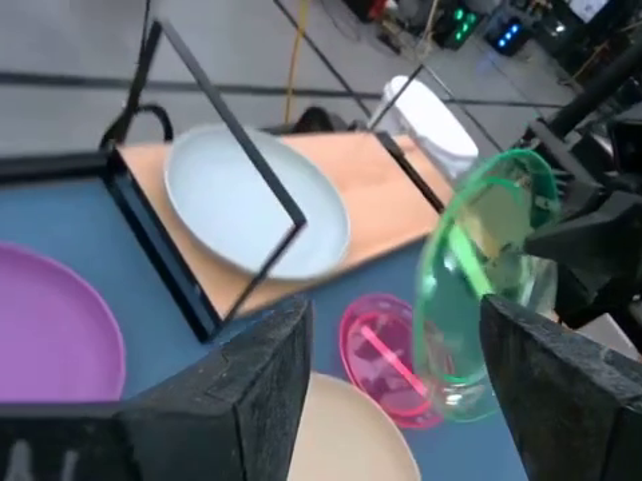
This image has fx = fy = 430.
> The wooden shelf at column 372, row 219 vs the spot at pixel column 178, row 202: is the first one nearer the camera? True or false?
false
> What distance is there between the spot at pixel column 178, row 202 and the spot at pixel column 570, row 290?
roughly 50.2 cm
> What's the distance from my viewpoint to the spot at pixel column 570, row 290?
roughly 55.7 cm
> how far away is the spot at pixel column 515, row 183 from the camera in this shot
roughly 24.3 cm
